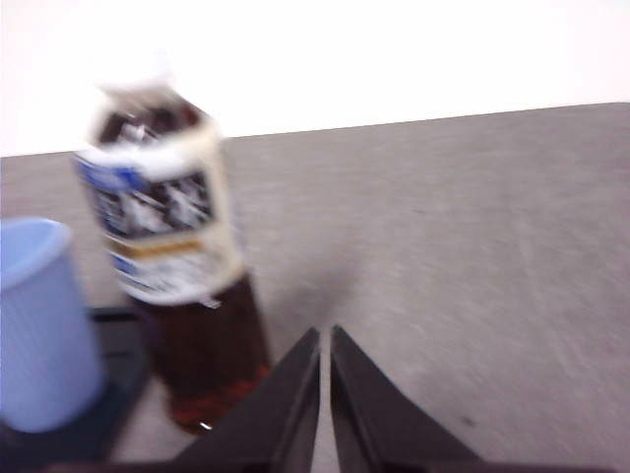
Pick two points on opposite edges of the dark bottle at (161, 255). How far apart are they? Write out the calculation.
Actual size ≈ 5.6 cm
Opposite edges: (117, 272), (236, 229)
Apparent size = sqrt((236 - 117)^2 + (272 - 229)^2) = 127 px
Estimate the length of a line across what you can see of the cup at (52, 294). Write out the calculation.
Actual size ≈ 12.2 cm
Opposite edges: (52, 221), (52, 429)
Apparent size = 429 - 221 = 208 px
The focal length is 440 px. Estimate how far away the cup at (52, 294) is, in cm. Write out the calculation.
Depth = focal length * actual size / apparent size = 440 * 12.2 / 208 = 25.8 cm
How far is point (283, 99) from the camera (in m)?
0.68
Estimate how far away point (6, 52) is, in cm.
64.7
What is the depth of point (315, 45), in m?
0.64
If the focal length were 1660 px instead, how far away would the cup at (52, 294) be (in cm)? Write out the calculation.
Depth = focal length * actual size / apparent size = 1660 * 12.2 / 208 = 97.4 cm
